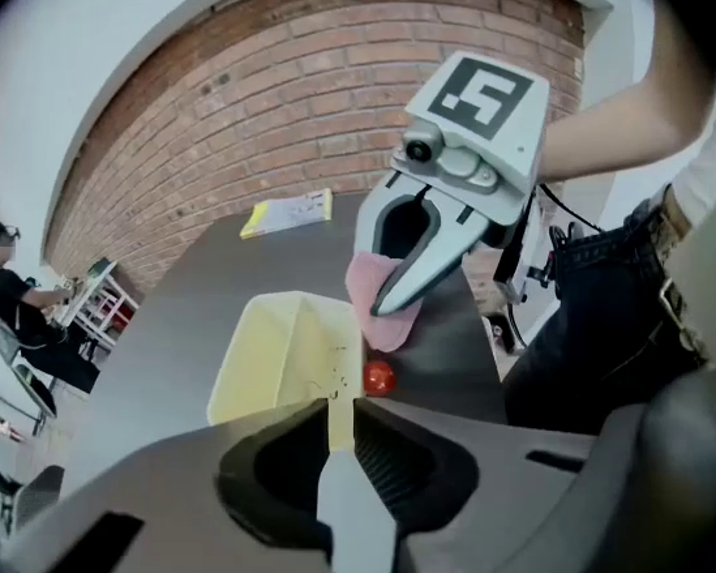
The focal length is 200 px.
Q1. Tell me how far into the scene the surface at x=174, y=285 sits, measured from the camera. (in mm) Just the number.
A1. 414

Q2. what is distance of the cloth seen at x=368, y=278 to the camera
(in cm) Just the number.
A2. 13.6

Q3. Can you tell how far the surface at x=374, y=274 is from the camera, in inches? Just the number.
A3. 5.4

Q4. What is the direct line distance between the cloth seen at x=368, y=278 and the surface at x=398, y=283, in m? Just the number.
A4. 0.022

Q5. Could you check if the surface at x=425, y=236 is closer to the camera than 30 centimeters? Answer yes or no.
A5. yes

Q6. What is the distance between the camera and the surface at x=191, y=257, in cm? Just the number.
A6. 50.5

